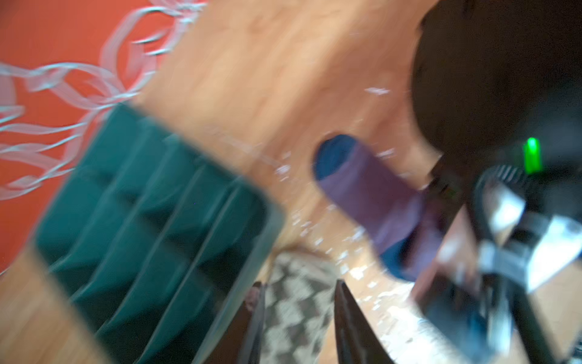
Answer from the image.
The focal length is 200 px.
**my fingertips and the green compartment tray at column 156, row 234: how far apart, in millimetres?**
254 mm

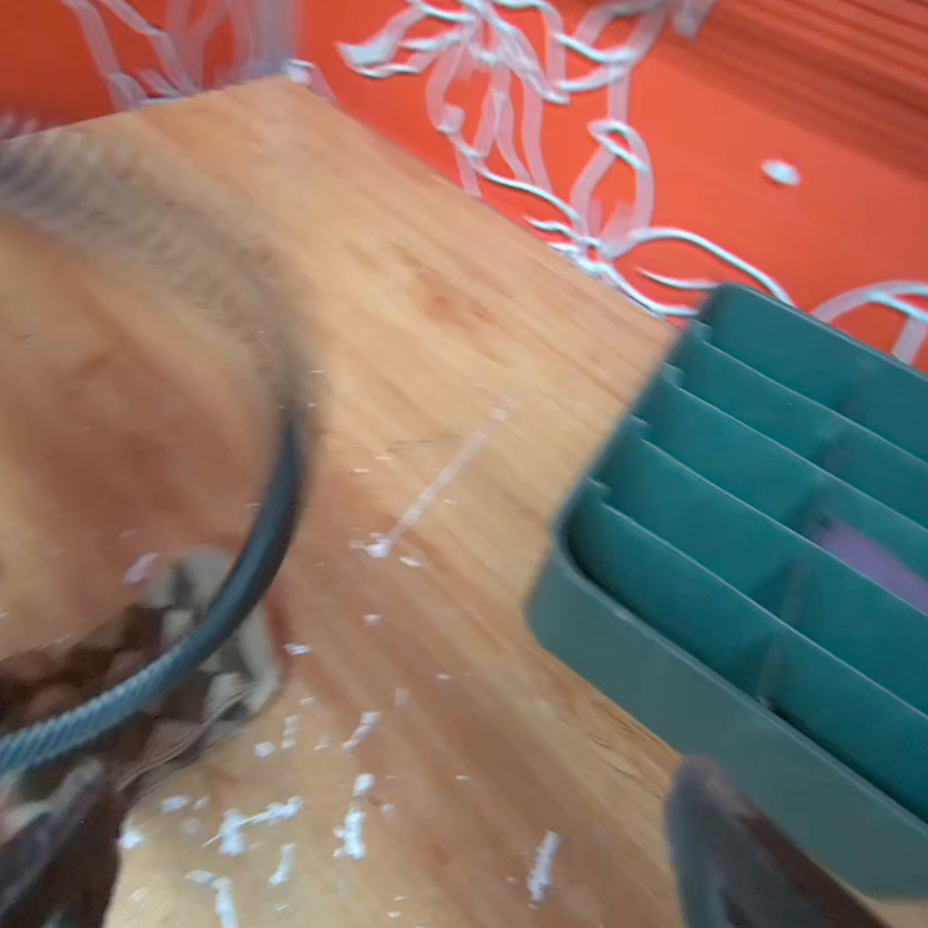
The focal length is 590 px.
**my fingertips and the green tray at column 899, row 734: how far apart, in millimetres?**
322 mm

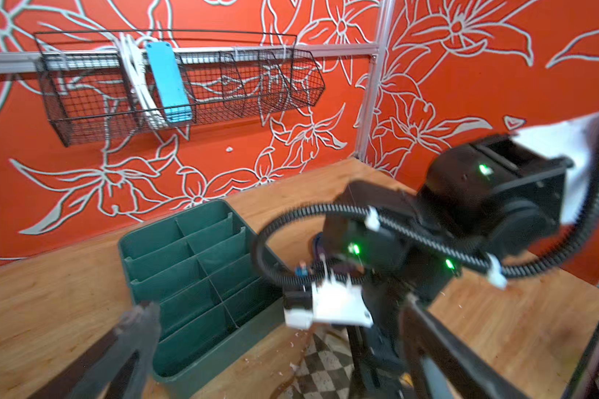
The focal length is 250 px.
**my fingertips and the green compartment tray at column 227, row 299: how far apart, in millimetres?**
358 mm

